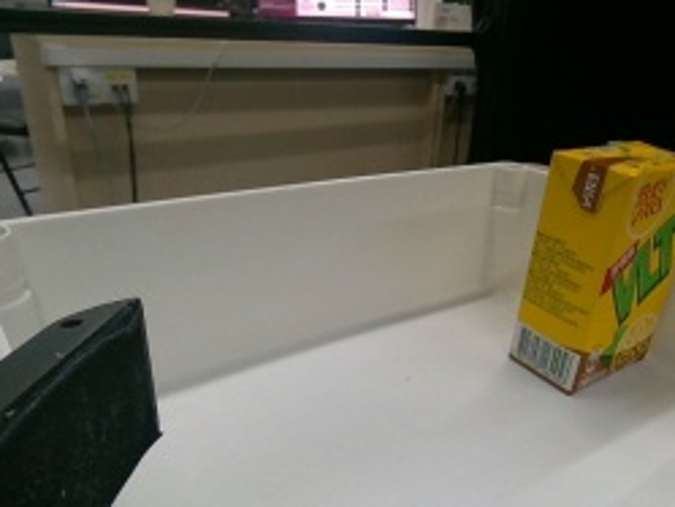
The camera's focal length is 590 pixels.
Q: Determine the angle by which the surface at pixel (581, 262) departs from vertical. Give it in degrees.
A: 1
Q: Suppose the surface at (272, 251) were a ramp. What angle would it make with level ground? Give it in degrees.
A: 86
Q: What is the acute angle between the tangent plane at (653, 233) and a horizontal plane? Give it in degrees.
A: 89
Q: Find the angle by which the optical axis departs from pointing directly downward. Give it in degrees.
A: 68
